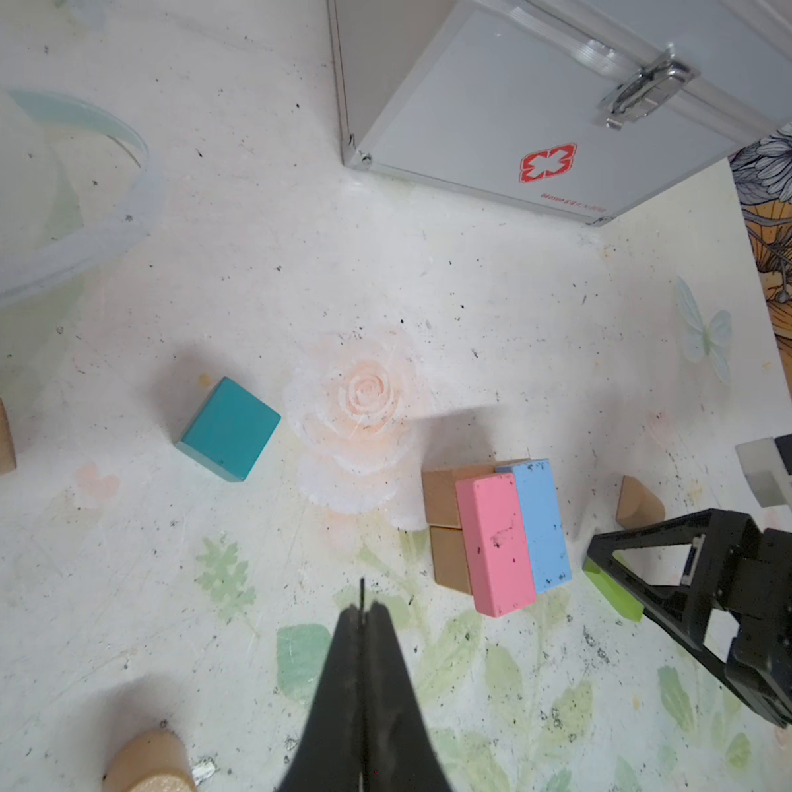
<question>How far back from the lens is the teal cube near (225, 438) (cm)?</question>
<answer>18.0 cm</answer>
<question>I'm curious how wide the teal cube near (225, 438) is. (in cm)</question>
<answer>2.9 cm</answer>
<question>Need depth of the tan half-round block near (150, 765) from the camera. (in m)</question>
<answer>0.155 m</answer>
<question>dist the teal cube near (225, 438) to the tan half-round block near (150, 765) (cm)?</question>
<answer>10.8 cm</answer>
